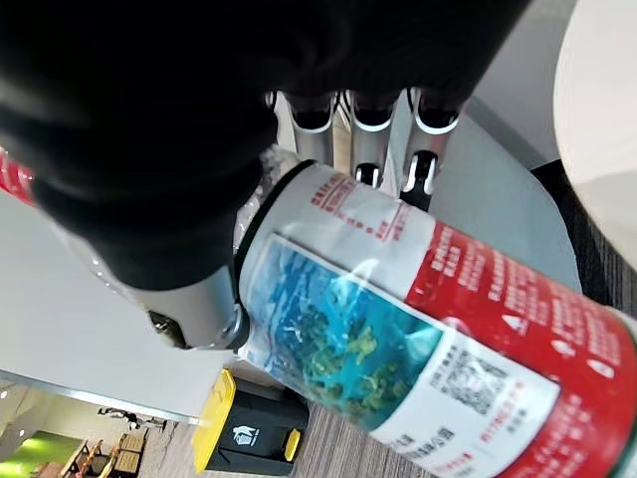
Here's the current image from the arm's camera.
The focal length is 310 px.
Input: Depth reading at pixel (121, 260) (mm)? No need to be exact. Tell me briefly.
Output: 62 millimeters from the camera.
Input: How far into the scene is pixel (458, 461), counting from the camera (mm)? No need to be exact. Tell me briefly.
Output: 93 millimeters from the camera.
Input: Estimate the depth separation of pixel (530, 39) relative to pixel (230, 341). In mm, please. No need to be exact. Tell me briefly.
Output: Roughly 516 millimeters.
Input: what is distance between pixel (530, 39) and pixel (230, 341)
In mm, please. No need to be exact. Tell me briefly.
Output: Just about 833 millimeters.
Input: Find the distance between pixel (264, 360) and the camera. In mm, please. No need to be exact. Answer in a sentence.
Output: I'd say 109 millimeters.
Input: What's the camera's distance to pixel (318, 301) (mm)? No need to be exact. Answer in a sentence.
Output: It's 91 millimeters away.
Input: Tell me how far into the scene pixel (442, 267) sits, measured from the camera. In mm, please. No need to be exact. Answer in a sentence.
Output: It's roughly 93 millimeters from the lens.
